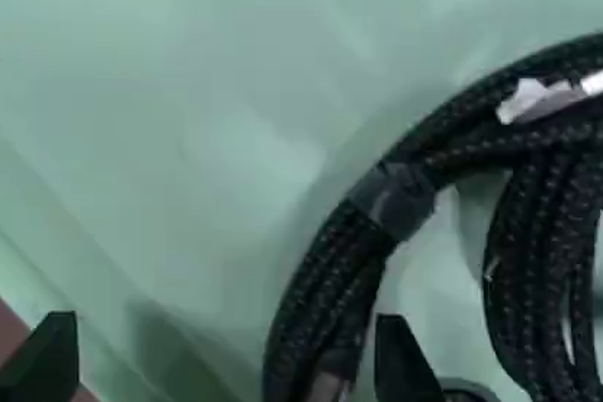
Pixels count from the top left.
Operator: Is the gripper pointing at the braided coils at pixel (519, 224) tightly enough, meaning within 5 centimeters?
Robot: No.
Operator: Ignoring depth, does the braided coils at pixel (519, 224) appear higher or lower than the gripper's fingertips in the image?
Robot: Higher.
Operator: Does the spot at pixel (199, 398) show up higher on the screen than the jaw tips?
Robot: No.
